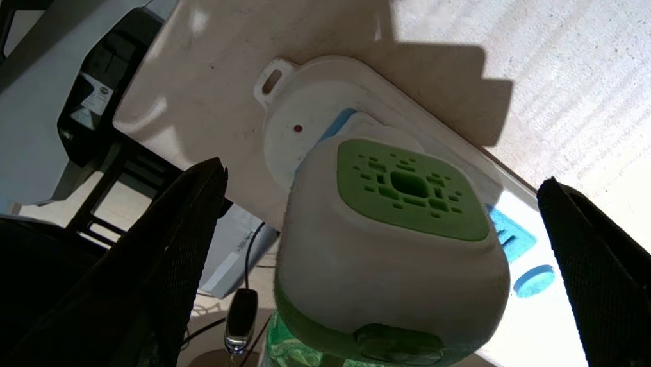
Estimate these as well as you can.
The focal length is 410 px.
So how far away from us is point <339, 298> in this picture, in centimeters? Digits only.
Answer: 7.7
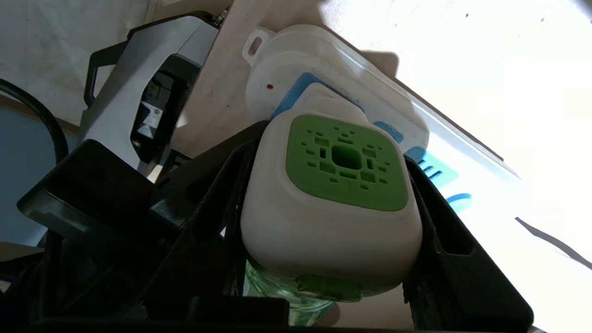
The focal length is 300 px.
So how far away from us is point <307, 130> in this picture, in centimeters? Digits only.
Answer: 9.2
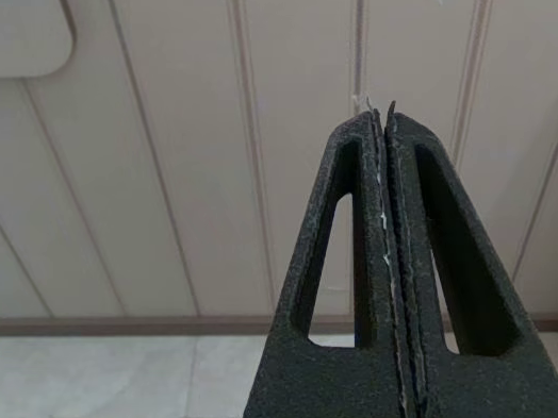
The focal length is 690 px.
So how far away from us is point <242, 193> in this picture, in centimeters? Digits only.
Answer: 91.4
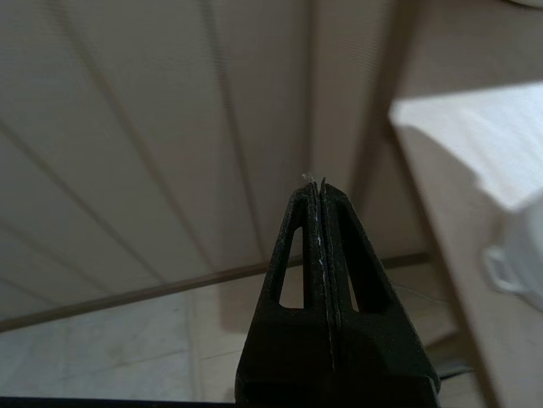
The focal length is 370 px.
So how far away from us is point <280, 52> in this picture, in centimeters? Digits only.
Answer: 39.5
